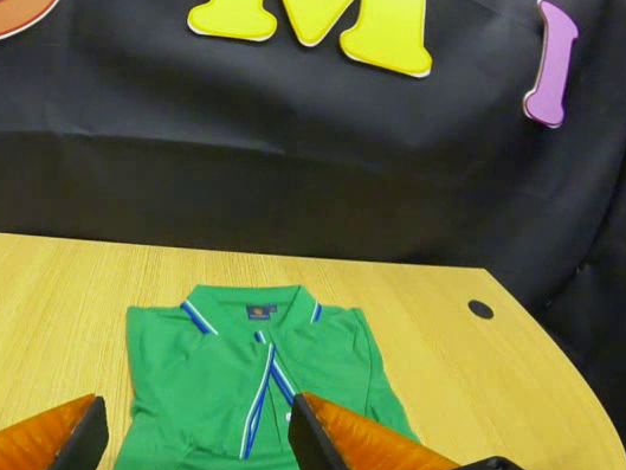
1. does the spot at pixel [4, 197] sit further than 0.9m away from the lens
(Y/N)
N
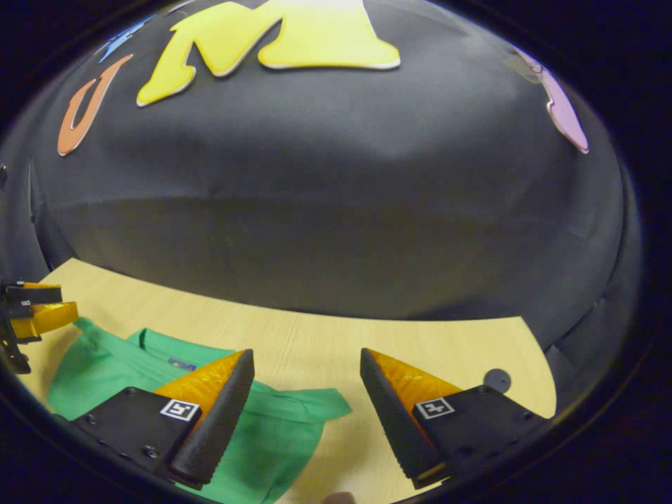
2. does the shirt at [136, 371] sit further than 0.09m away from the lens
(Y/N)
Y
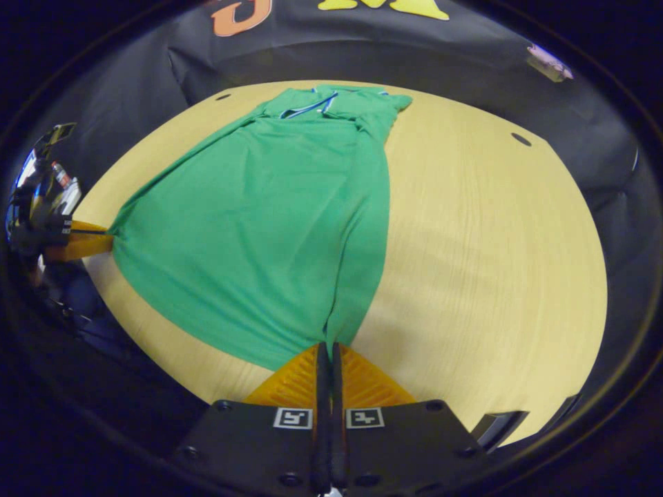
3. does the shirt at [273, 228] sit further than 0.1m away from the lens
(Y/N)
Y
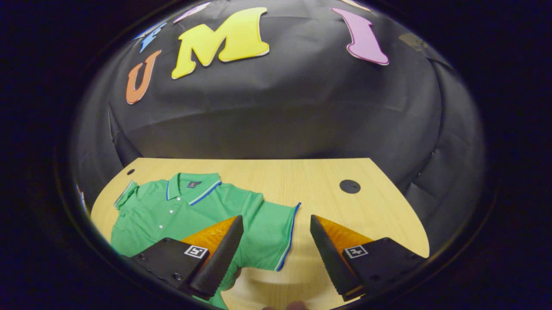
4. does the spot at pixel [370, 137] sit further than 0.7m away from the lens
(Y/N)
N
